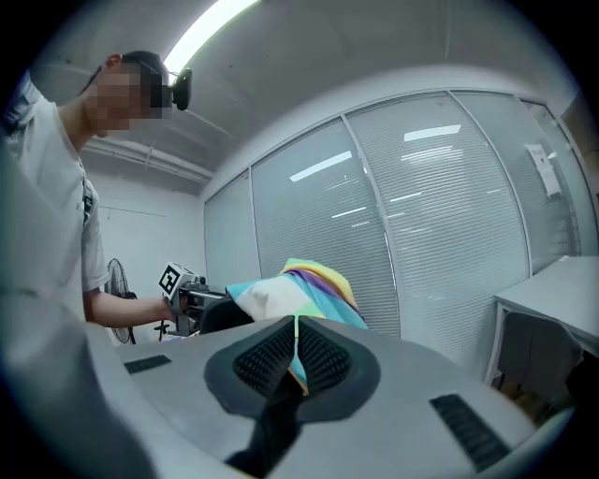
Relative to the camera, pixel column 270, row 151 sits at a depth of 49.9 inches.
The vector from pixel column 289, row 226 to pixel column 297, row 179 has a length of 16.2 inches.
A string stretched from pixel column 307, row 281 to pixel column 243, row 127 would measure 91.2 inches.
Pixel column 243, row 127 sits 62.1 inches from the camera.
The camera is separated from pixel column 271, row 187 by 49.2 inches.
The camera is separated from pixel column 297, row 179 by 44.2 inches.
